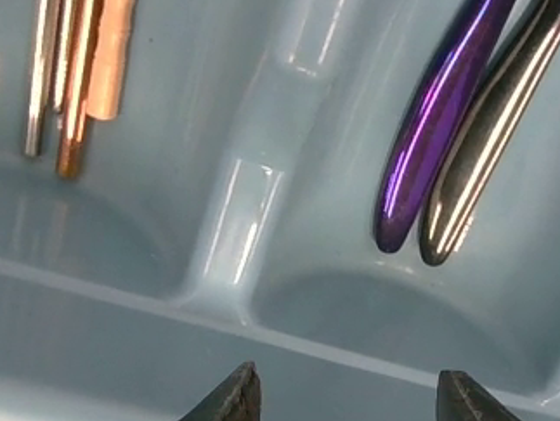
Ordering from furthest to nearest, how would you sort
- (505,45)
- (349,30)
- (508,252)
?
(508,252) → (505,45) → (349,30)

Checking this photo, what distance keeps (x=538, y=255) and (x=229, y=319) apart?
11.2cm

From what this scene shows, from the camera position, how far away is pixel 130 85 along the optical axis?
220 mm

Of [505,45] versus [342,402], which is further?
[505,45]

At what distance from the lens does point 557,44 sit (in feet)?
0.676

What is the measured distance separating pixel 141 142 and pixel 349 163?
67mm

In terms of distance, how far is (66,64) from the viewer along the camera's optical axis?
21.6 cm

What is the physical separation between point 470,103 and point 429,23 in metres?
0.028

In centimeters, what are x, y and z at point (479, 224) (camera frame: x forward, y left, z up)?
(23.5, -7.0, -0.5)

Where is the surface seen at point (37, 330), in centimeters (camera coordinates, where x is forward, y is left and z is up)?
(17.8, 6.1, -3.1)

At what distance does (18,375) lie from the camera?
0.540ft

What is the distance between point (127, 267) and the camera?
0.204 meters

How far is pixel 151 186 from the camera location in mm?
231

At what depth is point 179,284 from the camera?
7.78 inches

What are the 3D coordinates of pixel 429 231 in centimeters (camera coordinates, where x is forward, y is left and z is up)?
(23.4, -5.2, -0.7)

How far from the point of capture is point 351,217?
236 mm

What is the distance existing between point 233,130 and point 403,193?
3.06 inches

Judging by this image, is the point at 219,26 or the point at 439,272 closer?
the point at 219,26

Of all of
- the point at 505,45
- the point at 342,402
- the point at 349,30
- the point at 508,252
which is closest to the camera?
the point at 349,30

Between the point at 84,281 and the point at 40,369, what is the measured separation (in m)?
0.033

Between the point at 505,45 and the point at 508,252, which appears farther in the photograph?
the point at 508,252

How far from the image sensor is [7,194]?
0.713 feet

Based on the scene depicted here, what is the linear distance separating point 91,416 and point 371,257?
0.114m
